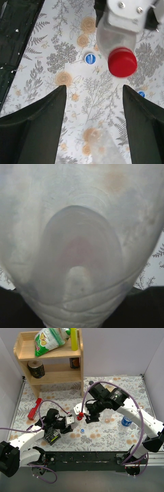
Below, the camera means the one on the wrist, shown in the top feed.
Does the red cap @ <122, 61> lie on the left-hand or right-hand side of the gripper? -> right
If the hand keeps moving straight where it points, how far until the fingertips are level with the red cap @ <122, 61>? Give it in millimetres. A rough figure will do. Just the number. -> 38
